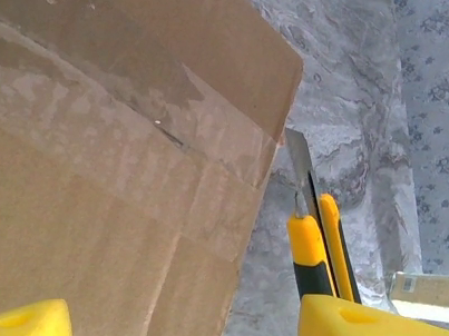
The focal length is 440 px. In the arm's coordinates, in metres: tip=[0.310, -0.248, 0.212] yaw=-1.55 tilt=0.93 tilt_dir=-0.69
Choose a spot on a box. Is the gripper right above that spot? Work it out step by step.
Box: pixel (38, 168)
Spot straight below the gripper: (109, 306)
Gap right in the image ≈ -0.022 m
Gap up in the image ≈ 0.033 m
Image right, in the arm's axes = (cos(yaw), sin(yaw)) = (cos(-1.55), sin(-1.55)) = (0.021, -1.000)
Image up, in the arm's axes = (-sin(yaw), cos(yaw)) = (1.000, 0.021)
Move = gap right · image right + gap up · image up = -0.022 · (0.021, -1.000) + 0.033 · (1.000, 0.021) = (0.033, 0.023) m
Goal = tip + move = (0.310, -0.248) + (0.033, 0.023) = (0.343, -0.225) m
Length of the move = √(0.033² + 0.023²) = 0.040 m
Lined up (within 0.02 m)? 0.040 ≥ 0.02, so no
